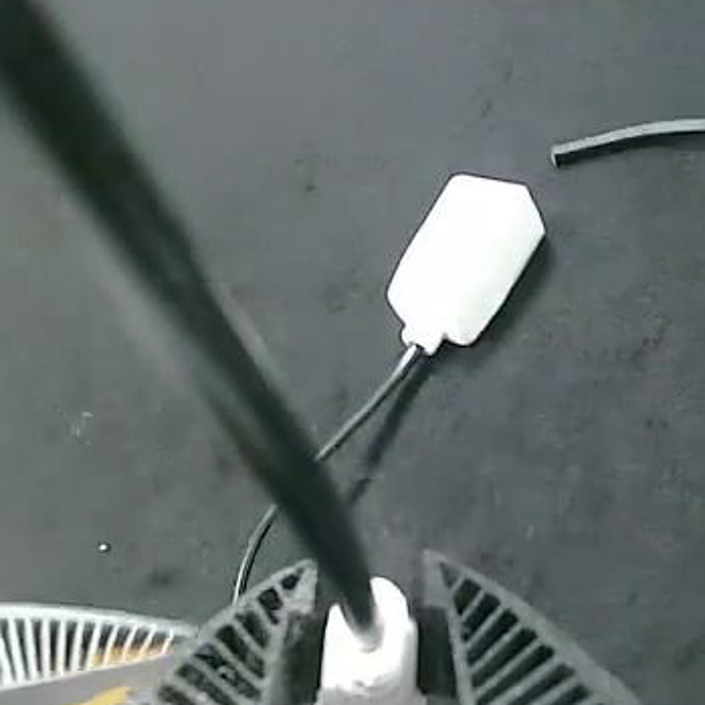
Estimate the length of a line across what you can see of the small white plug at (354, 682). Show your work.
Real size ≈ 1.3 cm
Opposite edges: (320, 682), (417, 682)
Apparent size = 417 - 320 = 97 px
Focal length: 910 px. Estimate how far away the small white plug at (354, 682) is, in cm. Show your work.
Distance from the camera = focal length × real size / apparent size = 910 × 1.3 / 97 = 12.2 cm
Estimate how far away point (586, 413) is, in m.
0.258
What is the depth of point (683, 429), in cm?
24.3
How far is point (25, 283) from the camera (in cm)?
41.8
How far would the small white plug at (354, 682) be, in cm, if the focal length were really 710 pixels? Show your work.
Distance from the camera = focal length × real size / apparent size = 710 × 1.3 / 97 = 9.5 cm
